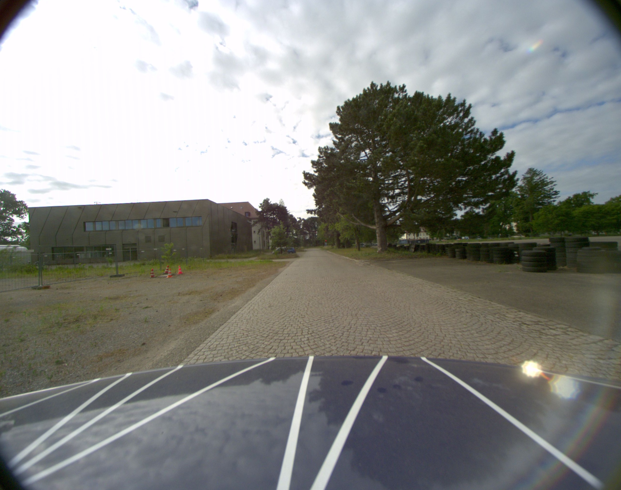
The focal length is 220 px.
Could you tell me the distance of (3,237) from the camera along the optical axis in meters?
67.2

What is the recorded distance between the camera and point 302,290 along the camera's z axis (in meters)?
8.06

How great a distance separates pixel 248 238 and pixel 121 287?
49748 mm

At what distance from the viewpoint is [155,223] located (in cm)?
3711

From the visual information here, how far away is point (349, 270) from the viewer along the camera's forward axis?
13252mm

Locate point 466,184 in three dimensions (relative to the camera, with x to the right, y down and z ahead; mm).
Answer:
(13846, -5365, 19297)

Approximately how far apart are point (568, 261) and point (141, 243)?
48.2 meters

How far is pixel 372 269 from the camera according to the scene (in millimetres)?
13433

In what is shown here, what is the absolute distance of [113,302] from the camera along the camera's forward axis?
7.54m

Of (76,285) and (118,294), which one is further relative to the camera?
(76,285)

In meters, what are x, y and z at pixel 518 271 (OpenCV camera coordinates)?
(8.75, 1.12, 9.11)

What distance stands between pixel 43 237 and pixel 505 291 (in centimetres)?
5963

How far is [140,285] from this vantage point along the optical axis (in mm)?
10807

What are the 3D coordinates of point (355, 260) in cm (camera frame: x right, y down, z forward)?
(410, 141, 1999)

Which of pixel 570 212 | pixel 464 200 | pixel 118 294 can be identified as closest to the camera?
pixel 118 294

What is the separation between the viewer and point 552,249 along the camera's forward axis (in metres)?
9.62

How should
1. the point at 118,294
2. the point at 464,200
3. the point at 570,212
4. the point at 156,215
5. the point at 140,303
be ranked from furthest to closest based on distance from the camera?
1. the point at 570,212
2. the point at 156,215
3. the point at 464,200
4. the point at 118,294
5. the point at 140,303

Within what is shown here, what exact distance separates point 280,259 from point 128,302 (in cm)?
2064

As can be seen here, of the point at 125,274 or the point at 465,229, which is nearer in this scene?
the point at 125,274

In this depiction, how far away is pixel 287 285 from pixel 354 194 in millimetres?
9410

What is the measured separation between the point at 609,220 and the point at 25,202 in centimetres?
18680

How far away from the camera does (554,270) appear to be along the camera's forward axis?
8571 millimetres
